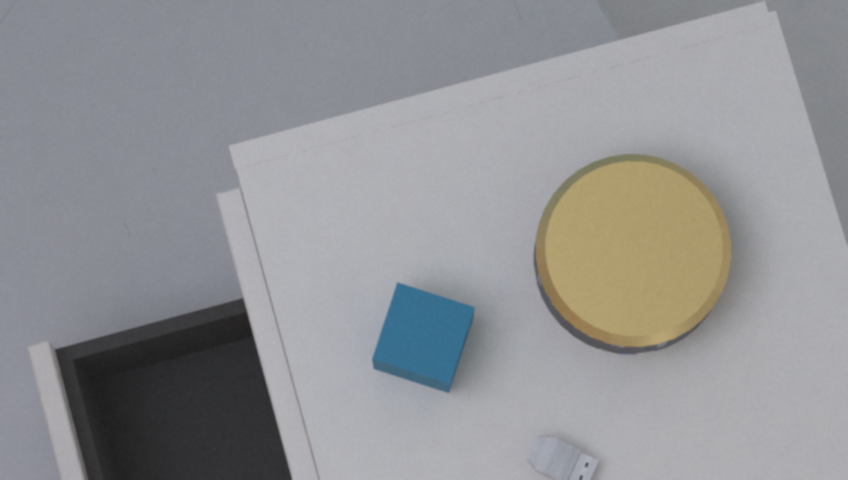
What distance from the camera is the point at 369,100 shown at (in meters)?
1.764

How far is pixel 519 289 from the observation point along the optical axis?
1.322 meters

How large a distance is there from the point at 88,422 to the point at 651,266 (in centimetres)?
44.5

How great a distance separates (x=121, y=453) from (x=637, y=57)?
1.662 feet

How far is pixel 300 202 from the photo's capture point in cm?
132.9

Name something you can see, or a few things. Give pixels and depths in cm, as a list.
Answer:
- cube (423,337): 128.3 cm

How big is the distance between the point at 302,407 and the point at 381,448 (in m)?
0.039

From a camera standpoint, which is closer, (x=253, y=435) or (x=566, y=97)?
(x=566, y=97)

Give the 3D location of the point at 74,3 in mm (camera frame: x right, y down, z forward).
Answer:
(-208, -141, 1775)

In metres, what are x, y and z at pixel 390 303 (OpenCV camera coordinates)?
(-0.014, 0.027, 1.286)

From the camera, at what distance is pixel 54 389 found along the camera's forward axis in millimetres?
1601

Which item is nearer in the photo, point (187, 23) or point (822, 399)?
point (822, 399)

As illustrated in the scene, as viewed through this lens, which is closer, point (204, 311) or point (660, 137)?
point (660, 137)

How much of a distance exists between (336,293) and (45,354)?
329mm

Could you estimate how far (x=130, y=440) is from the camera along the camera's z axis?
5.632 feet

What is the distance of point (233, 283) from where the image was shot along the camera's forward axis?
174.6cm

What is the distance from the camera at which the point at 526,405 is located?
4.309 ft

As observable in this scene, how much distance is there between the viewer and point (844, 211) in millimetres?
2371
